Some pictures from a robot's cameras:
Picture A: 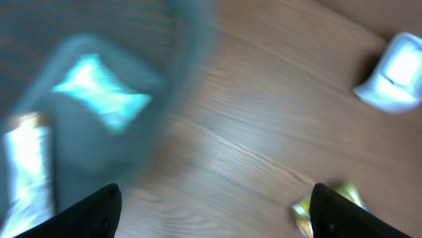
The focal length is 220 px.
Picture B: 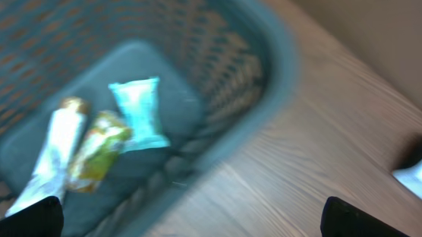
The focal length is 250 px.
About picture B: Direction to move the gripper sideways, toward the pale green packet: left.
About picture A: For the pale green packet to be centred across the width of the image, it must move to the right.
